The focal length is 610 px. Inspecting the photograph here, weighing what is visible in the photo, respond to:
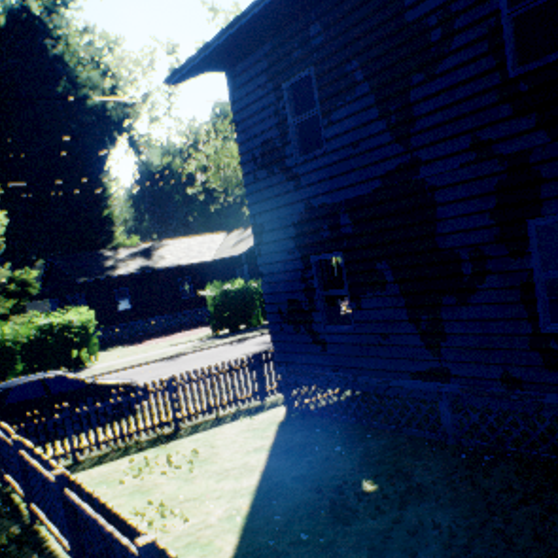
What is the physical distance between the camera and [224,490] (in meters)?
9.80

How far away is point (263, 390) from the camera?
623 inches

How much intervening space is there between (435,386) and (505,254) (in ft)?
8.59

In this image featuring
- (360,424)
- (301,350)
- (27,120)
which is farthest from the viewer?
(27,120)

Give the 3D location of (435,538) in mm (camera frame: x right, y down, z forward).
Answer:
(1888, 3142, 7118)

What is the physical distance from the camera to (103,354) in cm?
3429

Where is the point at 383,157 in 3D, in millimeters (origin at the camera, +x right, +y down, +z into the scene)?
(1768, -2032, 10626)

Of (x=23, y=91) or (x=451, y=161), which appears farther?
(x=23, y=91)

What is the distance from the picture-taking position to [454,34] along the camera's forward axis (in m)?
9.13

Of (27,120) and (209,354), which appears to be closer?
(209,354)

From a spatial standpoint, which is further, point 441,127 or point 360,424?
point 360,424

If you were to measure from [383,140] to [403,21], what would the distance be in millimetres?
1817

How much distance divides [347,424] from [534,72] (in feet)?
24.2

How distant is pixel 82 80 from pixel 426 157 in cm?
4698

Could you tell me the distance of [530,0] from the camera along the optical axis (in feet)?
26.7

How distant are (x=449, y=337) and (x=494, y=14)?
4.75 meters

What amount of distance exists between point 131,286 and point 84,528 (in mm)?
37238

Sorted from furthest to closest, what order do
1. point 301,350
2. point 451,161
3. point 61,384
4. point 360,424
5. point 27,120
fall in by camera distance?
point 27,120
point 61,384
point 301,350
point 360,424
point 451,161

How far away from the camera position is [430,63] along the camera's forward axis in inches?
376

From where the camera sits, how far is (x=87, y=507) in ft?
21.2

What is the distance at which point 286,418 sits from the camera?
540 inches

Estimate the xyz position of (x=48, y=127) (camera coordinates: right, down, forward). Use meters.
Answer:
(-20.70, -13.32, 54.89)

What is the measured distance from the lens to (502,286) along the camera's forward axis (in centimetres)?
902
